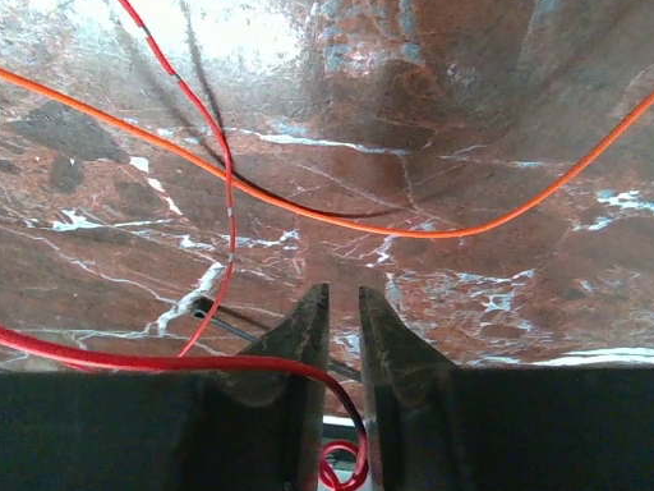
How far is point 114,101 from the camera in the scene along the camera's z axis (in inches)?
5.33

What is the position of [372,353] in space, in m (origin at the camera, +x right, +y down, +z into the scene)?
(0.008, 0.019, 0.091)

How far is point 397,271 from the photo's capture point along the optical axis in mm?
191

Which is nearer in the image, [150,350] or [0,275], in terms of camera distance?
[0,275]

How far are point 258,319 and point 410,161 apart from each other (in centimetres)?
11.8

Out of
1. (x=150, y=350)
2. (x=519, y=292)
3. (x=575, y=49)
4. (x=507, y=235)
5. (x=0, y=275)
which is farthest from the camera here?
(x=150, y=350)

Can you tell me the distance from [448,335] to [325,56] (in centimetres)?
15.2

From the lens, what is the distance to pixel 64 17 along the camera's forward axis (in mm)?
116

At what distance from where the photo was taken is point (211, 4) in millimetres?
110

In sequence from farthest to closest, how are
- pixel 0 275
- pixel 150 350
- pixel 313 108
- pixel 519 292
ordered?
pixel 150 350, pixel 0 275, pixel 519 292, pixel 313 108

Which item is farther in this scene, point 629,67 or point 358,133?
point 358,133

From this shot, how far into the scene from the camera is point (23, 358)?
29.5 cm

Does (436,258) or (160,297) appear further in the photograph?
(160,297)

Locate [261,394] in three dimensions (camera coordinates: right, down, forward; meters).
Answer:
(-0.009, 0.021, 0.073)

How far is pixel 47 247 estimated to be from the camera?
196 mm

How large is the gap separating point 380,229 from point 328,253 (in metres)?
0.03

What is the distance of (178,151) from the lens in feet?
0.47

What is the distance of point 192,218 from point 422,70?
0.308ft

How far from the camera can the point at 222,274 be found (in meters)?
0.20

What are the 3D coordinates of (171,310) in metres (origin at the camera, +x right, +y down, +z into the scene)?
(-0.070, 0.029, 0.230)

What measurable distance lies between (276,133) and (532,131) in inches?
2.73

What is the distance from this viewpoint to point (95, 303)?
23.1cm

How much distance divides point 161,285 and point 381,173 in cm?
11.4
